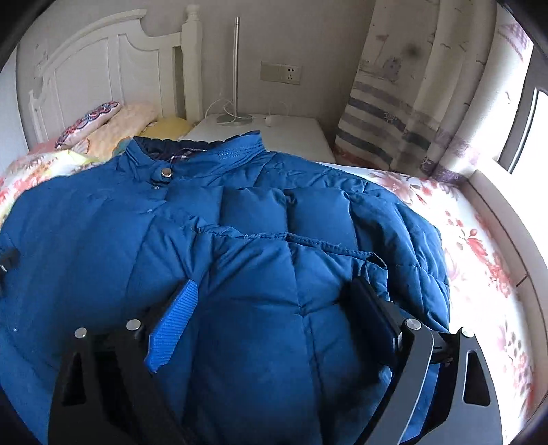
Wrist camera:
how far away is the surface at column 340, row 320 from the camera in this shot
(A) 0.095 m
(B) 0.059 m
A
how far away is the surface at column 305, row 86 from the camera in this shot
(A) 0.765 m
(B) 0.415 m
A
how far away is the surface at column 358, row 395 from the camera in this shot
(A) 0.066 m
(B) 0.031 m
A
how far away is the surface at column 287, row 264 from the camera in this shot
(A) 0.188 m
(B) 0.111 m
B
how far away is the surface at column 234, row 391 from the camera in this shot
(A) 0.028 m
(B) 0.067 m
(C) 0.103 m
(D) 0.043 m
B
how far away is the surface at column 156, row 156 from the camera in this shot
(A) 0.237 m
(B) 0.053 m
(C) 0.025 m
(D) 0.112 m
A
